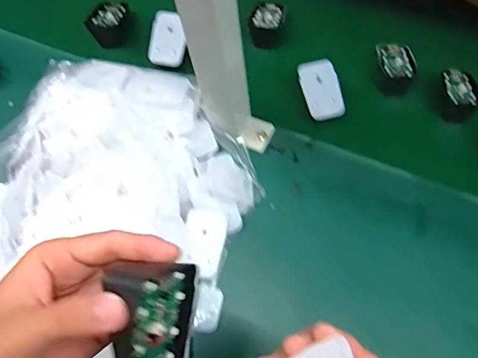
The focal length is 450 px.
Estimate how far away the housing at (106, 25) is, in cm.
60.9
